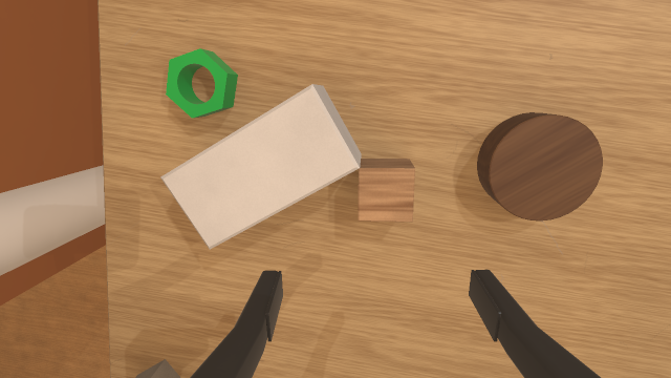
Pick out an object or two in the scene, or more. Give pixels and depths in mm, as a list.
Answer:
- block (386, 190): 190 mm
- nut (185, 88): 206 mm
- cylinder (540, 165): 187 mm

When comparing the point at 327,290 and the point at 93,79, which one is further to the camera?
the point at 93,79

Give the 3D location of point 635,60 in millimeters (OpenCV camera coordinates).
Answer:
(157, -67, 191)

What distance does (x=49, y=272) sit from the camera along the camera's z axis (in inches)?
24.75

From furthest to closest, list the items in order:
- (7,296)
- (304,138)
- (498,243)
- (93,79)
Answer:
(93,79) > (7,296) > (498,243) > (304,138)

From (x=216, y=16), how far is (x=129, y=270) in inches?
6.88

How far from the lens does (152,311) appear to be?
0.842 feet

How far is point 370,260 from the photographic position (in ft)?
0.763

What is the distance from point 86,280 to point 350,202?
152.0 cm

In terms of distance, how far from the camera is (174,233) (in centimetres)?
24.0

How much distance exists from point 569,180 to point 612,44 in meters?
0.074

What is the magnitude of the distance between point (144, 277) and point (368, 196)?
169mm

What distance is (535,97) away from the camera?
20.0 centimetres

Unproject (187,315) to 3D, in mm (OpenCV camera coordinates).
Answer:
(-103, 88, 255)

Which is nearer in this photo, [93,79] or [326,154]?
[326,154]

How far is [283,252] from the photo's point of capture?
236mm

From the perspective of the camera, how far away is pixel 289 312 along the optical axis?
247 millimetres

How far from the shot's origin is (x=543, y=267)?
0.224 metres
